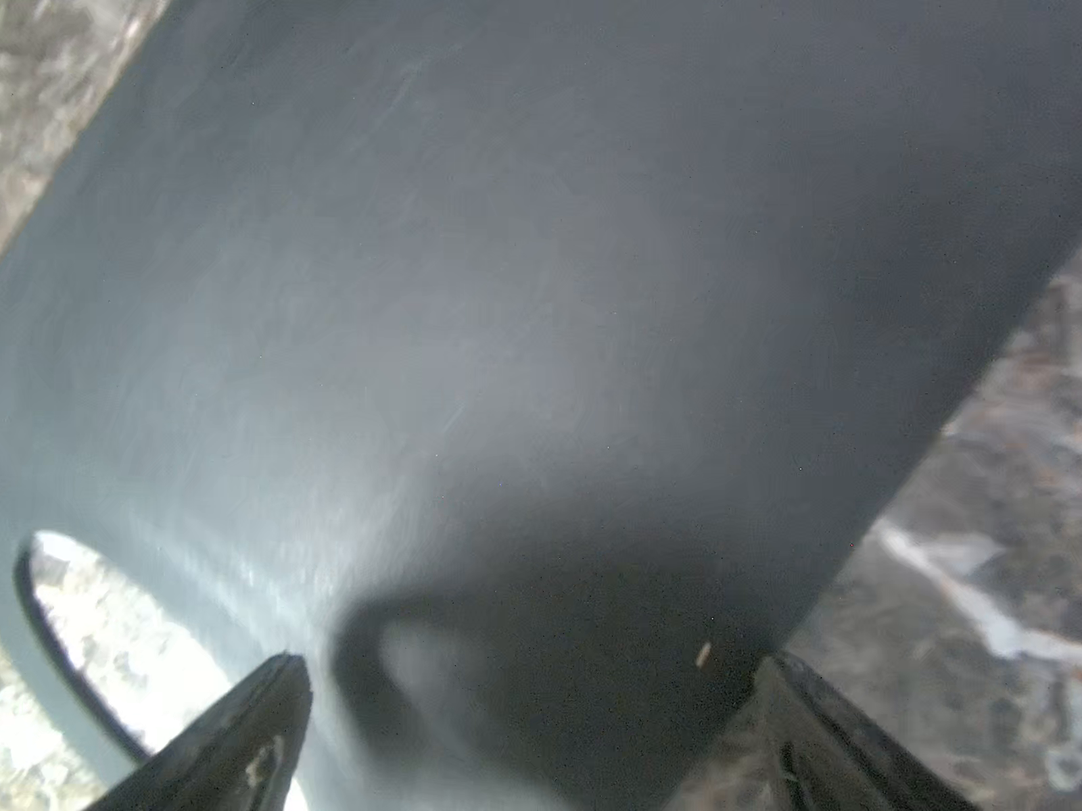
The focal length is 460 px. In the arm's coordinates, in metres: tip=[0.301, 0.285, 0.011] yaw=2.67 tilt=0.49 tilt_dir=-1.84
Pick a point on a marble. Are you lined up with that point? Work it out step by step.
Marble: pixel (992, 626)
Spot straight below the gripper: (526, 669)
Gap right in the picture: about 0.094 m
Gap up in the picture: about 0.011 m
Picture right, in the arm's axes = (cos(yaw), sin(yaw)) = (cos(2.67), sin(2.67)) = (-0.891, 0.454)
Picture up, in the arm's axes = (-sin(yaw), cos(yaw)) = (-0.454, -0.891)
Move = gap right * picture right + gap up * picture up = 0.094 * (-0.891, 0.454) + 0.011 * (-0.454, -0.891) = (-0.089, 0.033) m
Target = tip + move = (0.301, 0.285) + (-0.089, 0.033) = (0.212, 0.318) m
Length of the move = sqrt((-0.089)^2 + 0.033^2) = 0.095 m
Lined up (within 0.02 m)? 0.095 >= 0.02, so no
